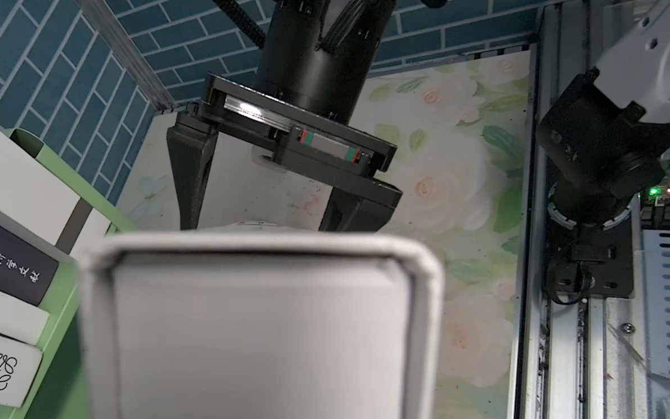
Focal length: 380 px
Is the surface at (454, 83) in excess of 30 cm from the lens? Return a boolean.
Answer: True
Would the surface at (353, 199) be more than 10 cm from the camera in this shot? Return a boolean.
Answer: True
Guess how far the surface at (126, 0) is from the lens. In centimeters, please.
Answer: The depth is 71.9 cm.
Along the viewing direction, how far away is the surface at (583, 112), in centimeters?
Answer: I'd say 38.5 cm.
